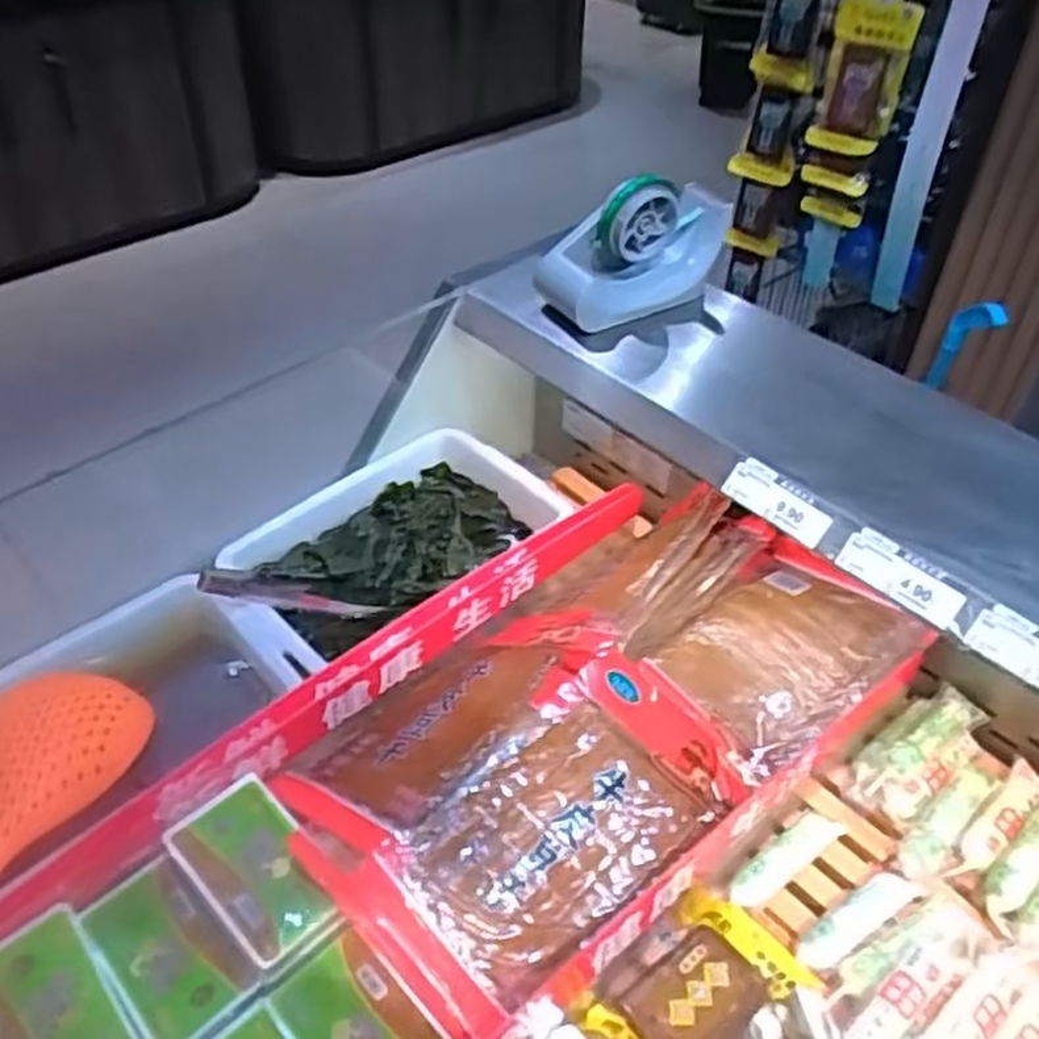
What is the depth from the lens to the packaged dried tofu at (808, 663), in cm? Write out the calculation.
Edges: (748, 781), (926, 627)
Real size across the line of sight ≈ 22.7 cm
Size in the image = √((926 − 748)² + (781 − 627)²) = 235 px
Focal length ≈ 920 px
Depth = focal length × real size / size in the image = 920 × 22.7 / 235 = 88.9 cm
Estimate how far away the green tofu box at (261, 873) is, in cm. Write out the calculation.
Edges: (206, 804), (312, 942)
Real size across the line of sight ≈ 13.9 cm
Size in the image = √((312 − 206)² + (942 − 804)²) = 174 px
Depth = focal length × real size / size in the image = 920 × 13.9 / 174 = 73.5 cm
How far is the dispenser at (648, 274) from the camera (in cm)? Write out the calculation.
Edges: (572, 325), (712, 194)
Real size across the line of sight ≈ 20.5 cm
Size in the image = √((712 − 572)² + (325 − 194)²) = 192 px
Depth = focal length × real size / size in the image = 920 × 20.5 / 192 = 98.2 cm
